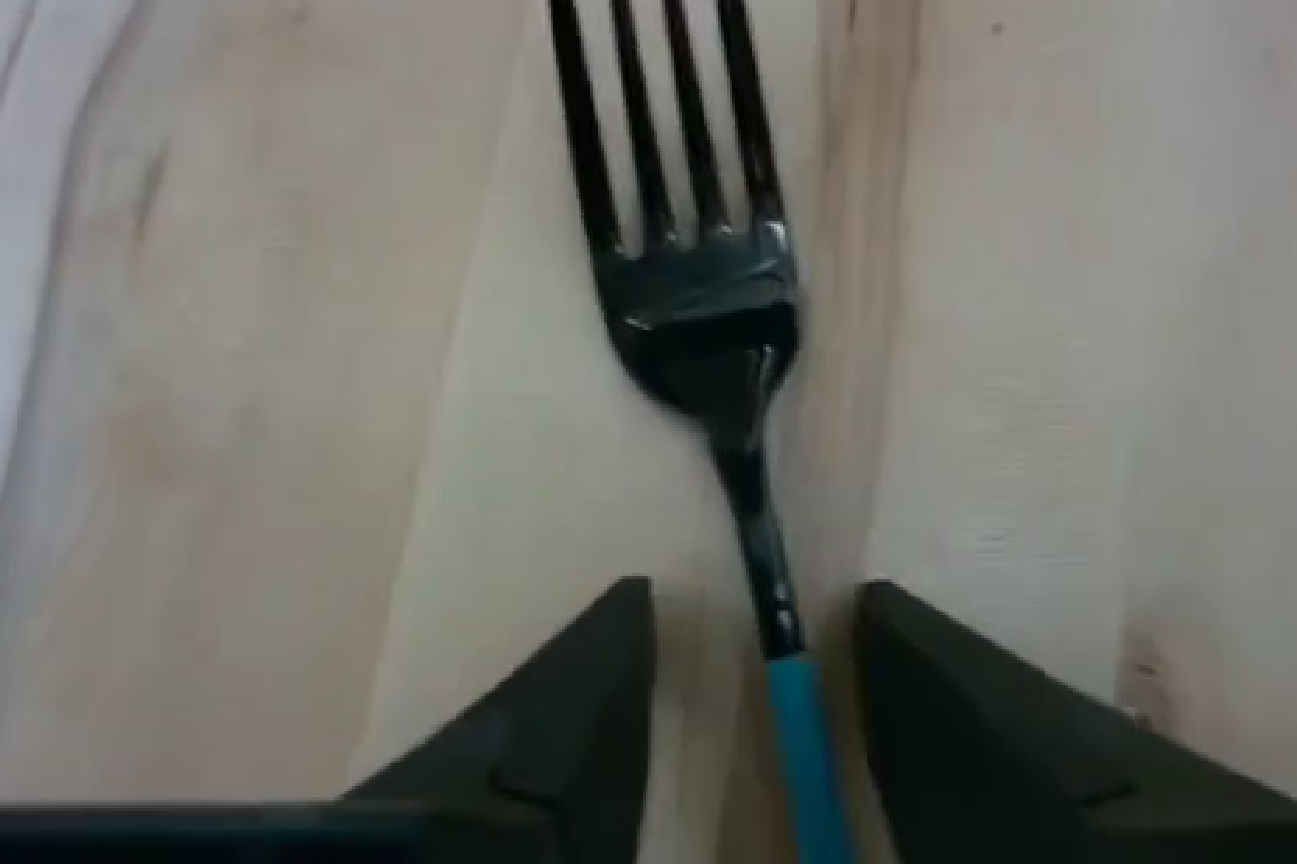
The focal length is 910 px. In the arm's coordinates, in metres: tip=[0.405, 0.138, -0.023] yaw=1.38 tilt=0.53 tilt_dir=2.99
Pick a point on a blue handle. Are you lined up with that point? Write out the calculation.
Blue handle: at (803, 770)
Where the gripper would land: (757, 616)
Offset right in the picture ≈ 0.003 m
Offset up in the picture ≈ -0.015 m
Picture right, in the arm's axes = (cos(yaw), sin(yaw)) = (cos(1.38), sin(1.38)) = (0.190, 0.982)
Picture up, in the arm's axes = (-sin(yaw), cos(yaw)) = (-0.982, 0.190)
Move = offset right × picture right + offset up × picture up = 0.003 × (0.190, 0.982) + (-0.015) × (-0.982, 0.190) = (0.015, 0.000) m
Target = tip + move = (0.405, 0.138) + (0.015, 0.000) = (0.420, 0.138) m
Length of the move = √(0.015² + 0.000²) = 0.015 m
Lined up (within 0.02 m)? 0.015 < 0.02, so yes
